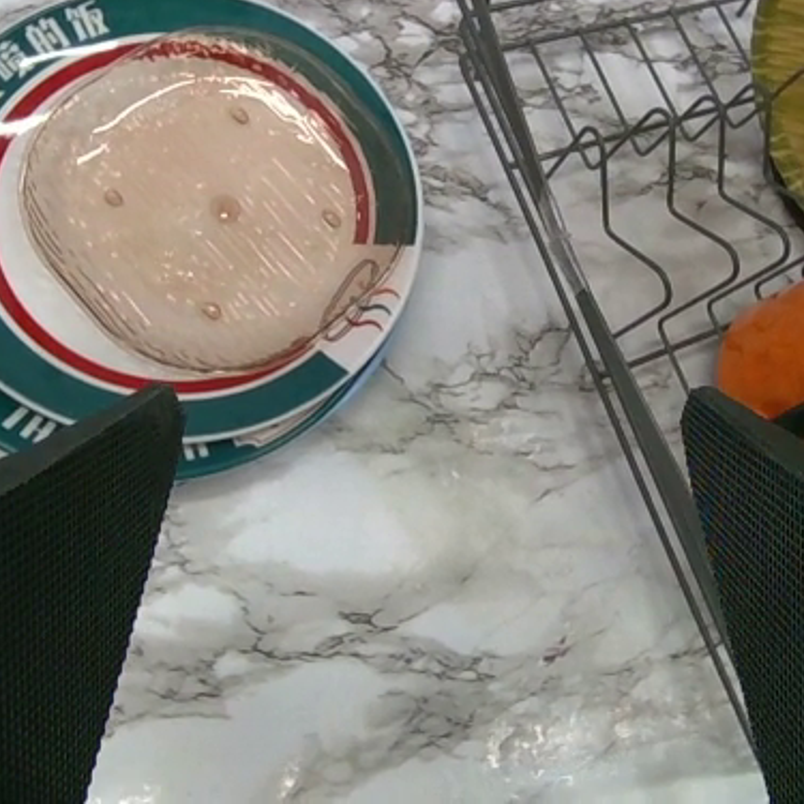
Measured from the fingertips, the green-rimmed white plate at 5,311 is 24.1cm away.
